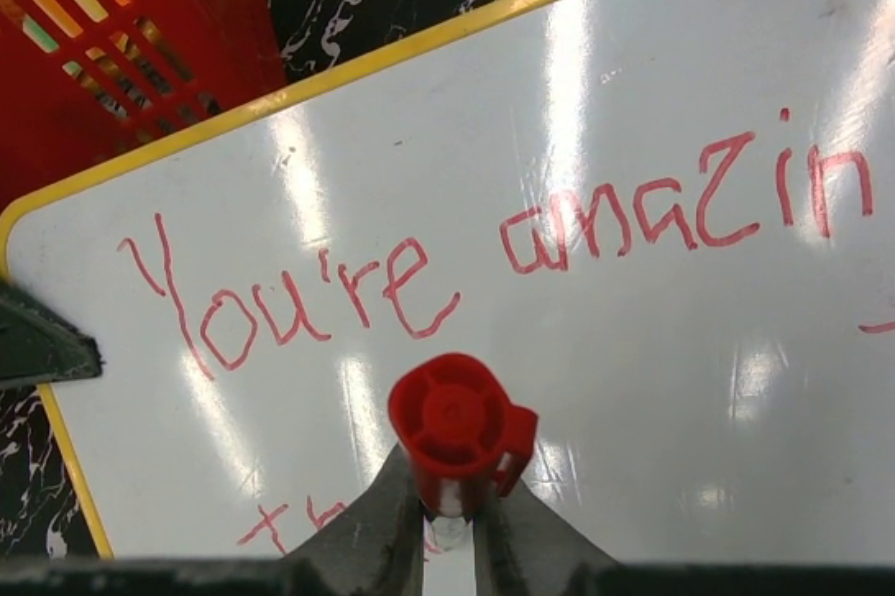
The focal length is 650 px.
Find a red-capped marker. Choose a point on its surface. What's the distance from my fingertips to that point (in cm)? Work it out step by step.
Where the fingertips would meet: at (453, 458), depth ~ 14.9 cm
Red-capped marker: at (467, 440), depth ~ 7.3 cm
Forward = object depth - fingertip depth = 7.3 - 14.9 = -7.6 cm
Right of the fingertips ~ 0.2 cm
Down from the fingertips ~ -1.2 cm
Total distance = sqrt(forward**2 + right**2 + down**2) = sqrt((-7.6)**2 + 0.2**2 + (-1.2)**2) = 7.7 cm
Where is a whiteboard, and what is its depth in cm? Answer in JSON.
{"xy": [748, 375], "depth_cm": 18.7}
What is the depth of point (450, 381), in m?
0.074
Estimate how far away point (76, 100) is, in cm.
34.2
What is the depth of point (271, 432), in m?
0.234
